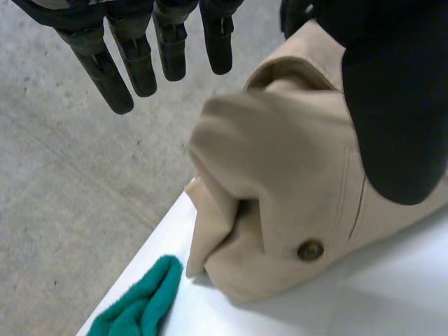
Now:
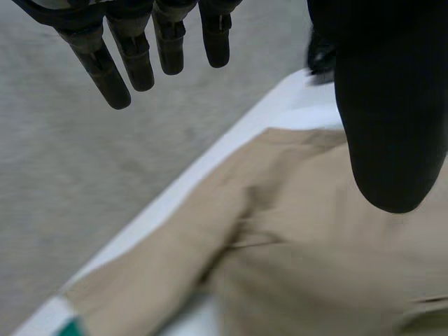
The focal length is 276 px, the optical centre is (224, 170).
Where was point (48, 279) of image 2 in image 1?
[64, 321]
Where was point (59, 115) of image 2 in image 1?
[52, 152]
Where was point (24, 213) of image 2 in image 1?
[29, 255]
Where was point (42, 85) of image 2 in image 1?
[31, 126]
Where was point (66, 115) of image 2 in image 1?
[59, 151]
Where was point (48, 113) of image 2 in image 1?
[40, 151]
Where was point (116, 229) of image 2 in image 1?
[126, 257]
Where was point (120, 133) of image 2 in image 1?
[115, 159]
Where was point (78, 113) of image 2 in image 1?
[69, 146]
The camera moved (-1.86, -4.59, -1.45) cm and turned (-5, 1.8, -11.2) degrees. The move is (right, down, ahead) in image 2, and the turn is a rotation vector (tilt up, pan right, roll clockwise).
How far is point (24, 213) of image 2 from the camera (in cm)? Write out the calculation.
Same point in image 1: (29, 255)
Lens distortion: small
With the camera's turn undone = (29, 255) rotated by (5, -1.8, 11.2) degrees = (9, 191)
Shift in y = 191 - 213 = -22 px
Pixels from centre = 191 - 170 = 21 px
Depth = (focal length × move down - pixels from centre × move ahead) / shift = (276 × (-4.59) - 21 × (-1.45)) / (-22) = (-1266.84 - (-30.45)) / (-22) = -1236.39 / (-22) = 56.2 cm
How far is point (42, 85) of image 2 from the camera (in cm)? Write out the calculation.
Same point in image 1: (31, 126)
Lens distortion: small
With the camera's turn undone = (31, 126) rotated by (5, -1.8, 11.2) degrees = (28, 60)
Shift in y = 60 - 85 = -25 px
Pixels from centre = 60 - 170 = -110 px
Depth = (focal length × move down - pixels from centre × move ahead) / shift = (276 × (-4.59) - (-110) × (-1.45)) / (-25) = (-1266.84 - 159.5) / (-25) = -1426.34 / (-25) = 57.1 cm
